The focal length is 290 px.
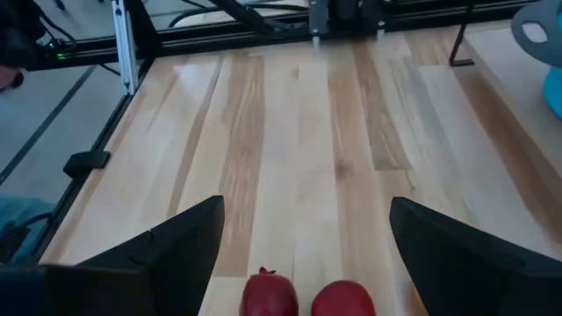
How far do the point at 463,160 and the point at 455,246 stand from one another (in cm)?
27.9

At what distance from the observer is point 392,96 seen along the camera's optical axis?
0.384 meters

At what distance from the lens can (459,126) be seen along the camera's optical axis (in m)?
0.335

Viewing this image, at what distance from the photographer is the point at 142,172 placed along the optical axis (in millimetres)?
359

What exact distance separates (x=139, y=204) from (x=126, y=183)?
43 mm

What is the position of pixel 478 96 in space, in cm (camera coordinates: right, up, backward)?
(24.9, 8.2, -36.1)

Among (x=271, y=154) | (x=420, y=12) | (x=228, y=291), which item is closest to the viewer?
(x=228, y=291)

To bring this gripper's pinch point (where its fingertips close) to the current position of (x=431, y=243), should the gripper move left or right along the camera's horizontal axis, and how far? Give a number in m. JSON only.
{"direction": "right", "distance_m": 0.032}

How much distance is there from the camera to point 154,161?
1.209 feet

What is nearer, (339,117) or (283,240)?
(283,240)

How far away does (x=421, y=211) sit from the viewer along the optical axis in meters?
0.089

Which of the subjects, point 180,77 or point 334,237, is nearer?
point 334,237

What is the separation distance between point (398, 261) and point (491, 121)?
0.700 feet

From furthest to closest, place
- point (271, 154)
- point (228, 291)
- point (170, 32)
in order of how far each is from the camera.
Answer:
point (170, 32) > point (271, 154) > point (228, 291)

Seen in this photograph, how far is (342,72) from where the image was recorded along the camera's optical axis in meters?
0.431

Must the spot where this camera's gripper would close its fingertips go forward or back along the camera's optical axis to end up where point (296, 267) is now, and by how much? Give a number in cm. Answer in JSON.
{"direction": "forward", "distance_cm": 15.0}

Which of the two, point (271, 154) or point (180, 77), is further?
point (180, 77)

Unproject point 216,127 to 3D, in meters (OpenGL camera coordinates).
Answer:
(-0.091, 0.045, -0.393)

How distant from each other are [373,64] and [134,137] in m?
0.367

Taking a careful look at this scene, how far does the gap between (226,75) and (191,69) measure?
0.248 ft

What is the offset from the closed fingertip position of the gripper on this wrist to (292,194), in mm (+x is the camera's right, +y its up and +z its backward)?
(0, -19, -200)

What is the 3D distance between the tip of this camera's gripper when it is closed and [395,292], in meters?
0.176

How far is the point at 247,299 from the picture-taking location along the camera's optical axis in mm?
211

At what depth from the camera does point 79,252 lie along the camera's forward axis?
29.9 centimetres

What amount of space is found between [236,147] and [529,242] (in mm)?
309

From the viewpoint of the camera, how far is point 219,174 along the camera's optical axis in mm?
341

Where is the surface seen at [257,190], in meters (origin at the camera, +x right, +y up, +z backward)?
(-0.028, -0.033, -0.319)
